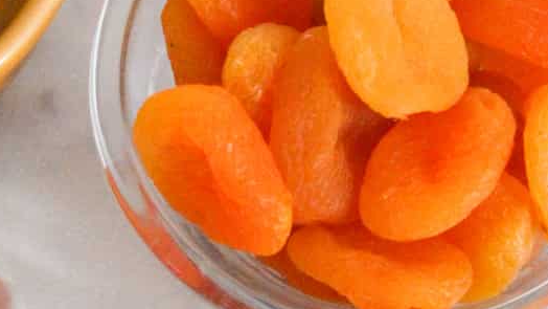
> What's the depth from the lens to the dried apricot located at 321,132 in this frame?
Roughly 46.8 cm
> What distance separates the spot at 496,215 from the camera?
Roughly 47.1 cm
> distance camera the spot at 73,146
Roughly 53.8 cm
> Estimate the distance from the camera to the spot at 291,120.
Roughly 46.9 cm
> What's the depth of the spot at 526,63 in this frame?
Roughly 48.3 cm
